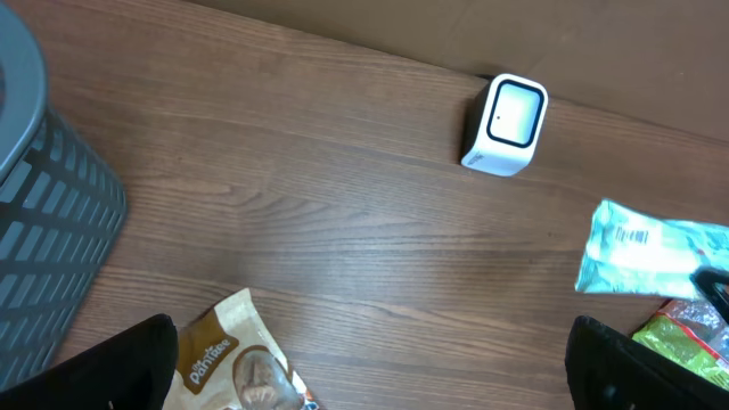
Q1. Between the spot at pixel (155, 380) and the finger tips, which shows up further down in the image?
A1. The spot at pixel (155, 380) is further down in the image.

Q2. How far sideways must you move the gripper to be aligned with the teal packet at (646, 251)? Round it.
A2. With respect to the gripper tips, the lateral displacement of the teal packet at (646, 251) is 24 centimetres to the right.

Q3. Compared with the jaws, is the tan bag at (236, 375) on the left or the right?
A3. The tan bag at (236, 375) lies to the gripper's left.

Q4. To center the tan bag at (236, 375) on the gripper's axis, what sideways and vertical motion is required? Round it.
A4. The in-plane displacement from the gripper axis to the tan bag at (236, 375) amounts to 14 centimetres to the left and 27 centimetres down.

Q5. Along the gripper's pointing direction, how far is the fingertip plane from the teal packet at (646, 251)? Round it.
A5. Looking down the gripper's axis, the fingertips are behind the teal packet at (646, 251) by 20 centimetres.

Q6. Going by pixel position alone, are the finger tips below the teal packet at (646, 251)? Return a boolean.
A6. True.

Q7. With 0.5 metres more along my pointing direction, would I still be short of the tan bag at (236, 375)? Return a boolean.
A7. False

